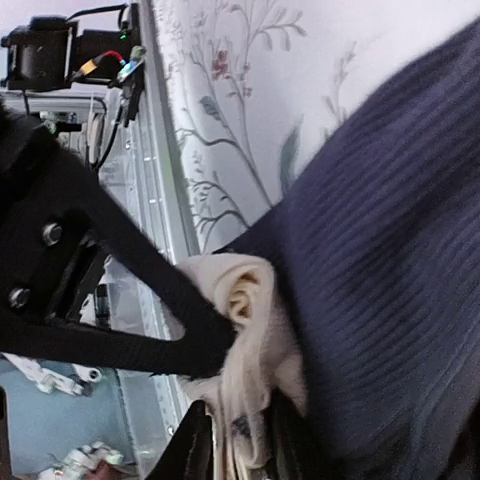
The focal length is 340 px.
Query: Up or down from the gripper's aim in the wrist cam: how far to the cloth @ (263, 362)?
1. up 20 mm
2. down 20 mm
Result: 1.
